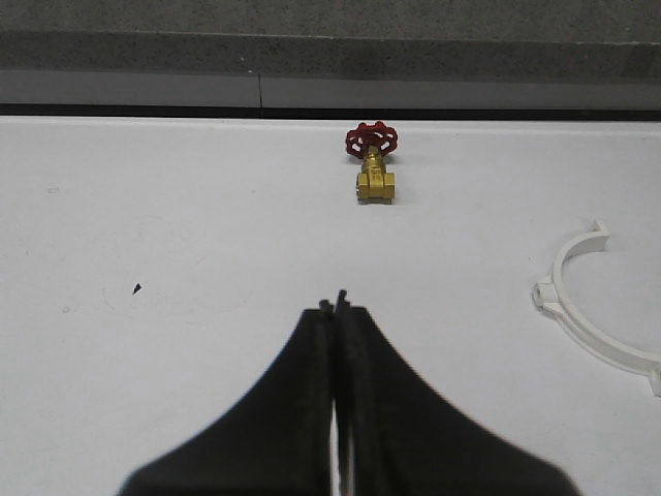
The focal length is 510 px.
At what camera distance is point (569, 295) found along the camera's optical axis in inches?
16.02

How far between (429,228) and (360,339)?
14.11 inches

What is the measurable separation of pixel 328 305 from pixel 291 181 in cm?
16.8

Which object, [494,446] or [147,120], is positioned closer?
[494,446]

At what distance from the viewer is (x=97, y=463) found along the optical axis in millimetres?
311

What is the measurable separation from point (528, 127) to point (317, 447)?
558 mm

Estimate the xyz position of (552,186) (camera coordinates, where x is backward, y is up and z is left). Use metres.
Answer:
(-0.495, 0.037, -0.214)

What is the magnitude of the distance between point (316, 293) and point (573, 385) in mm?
194

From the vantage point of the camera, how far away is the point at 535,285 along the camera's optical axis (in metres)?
0.401

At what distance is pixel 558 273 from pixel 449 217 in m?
0.103

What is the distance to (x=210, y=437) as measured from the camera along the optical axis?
0.067 m

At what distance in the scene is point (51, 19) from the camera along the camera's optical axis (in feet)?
1.622

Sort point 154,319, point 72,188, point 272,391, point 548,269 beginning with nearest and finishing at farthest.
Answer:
point 272,391 < point 154,319 < point 548,269 < point 72,188

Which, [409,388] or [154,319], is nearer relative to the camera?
[409,388]

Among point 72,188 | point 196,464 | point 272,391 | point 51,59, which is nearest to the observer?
point 196,464

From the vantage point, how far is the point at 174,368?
1.164ft

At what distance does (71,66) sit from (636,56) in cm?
56.4

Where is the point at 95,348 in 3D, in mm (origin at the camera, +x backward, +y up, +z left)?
(-363, -88, 168)

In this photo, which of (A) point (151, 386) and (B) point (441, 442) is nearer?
(B) point (441, 442)

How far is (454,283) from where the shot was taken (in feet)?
1.352

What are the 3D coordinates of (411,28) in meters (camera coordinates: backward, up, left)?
(-0.504, 0.195, -0.079)

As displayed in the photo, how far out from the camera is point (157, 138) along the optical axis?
532 millimetres

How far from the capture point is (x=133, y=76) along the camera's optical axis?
52.5 centimetres
